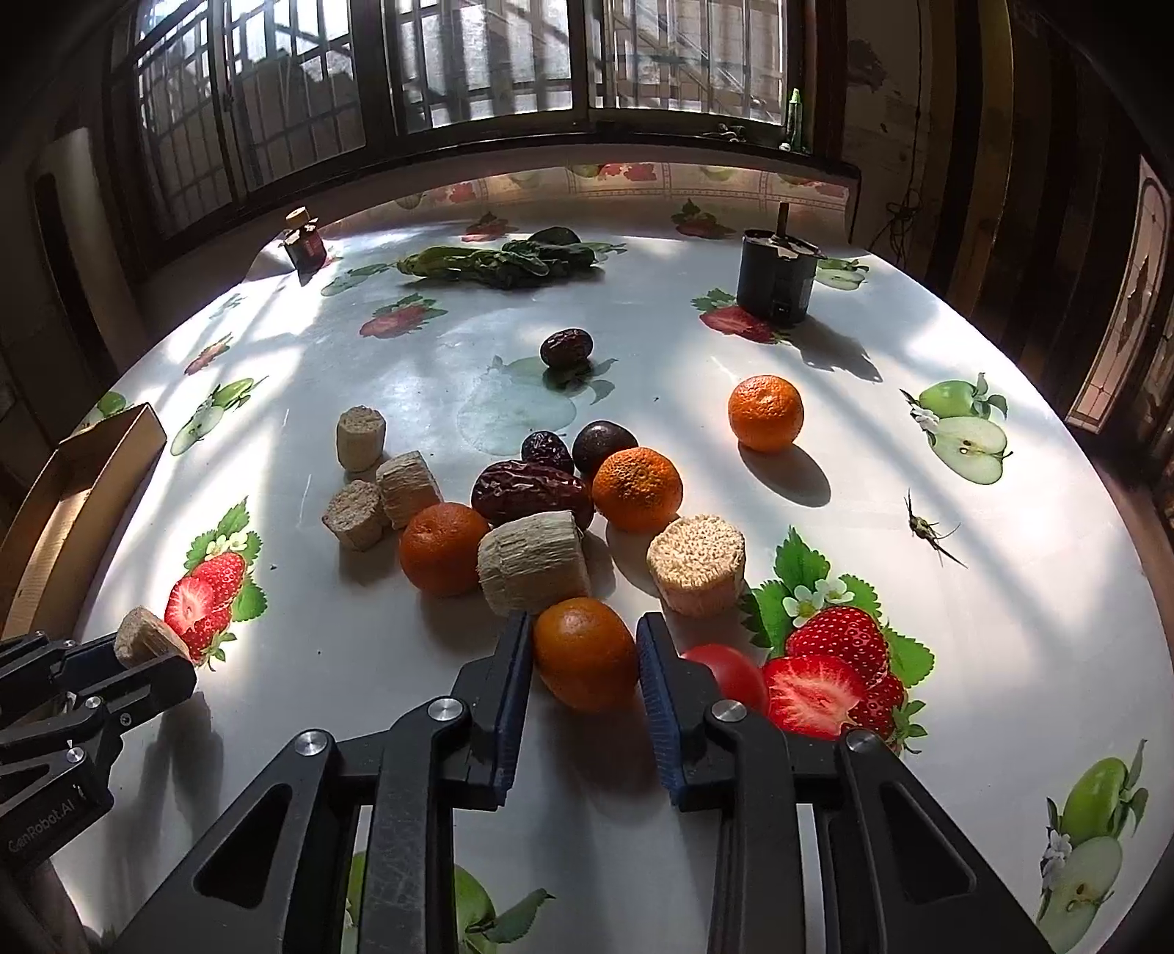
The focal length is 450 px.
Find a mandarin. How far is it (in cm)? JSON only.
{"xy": [438, 544], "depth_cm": 13.9}
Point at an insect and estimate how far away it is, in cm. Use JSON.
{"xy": [919, 525], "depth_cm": 15.8}
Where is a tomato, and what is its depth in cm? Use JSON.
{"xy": [739, 680], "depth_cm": 10.3}
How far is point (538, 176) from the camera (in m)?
0.462
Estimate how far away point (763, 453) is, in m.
0.193
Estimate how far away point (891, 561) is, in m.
0.149
